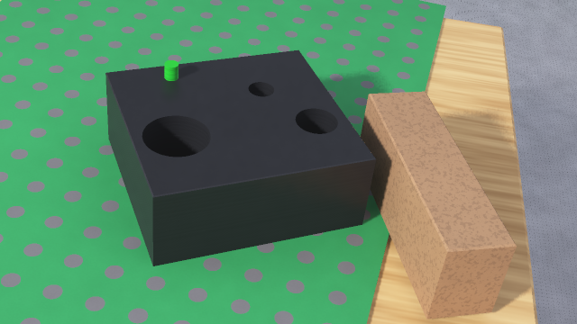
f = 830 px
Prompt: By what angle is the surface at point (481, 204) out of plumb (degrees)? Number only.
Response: 90

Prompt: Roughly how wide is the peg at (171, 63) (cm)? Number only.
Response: 0.7

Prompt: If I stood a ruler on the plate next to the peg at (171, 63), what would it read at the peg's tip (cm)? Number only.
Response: 0.8

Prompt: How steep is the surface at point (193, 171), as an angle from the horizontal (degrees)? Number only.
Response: 0

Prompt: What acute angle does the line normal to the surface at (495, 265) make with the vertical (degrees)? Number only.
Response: 90

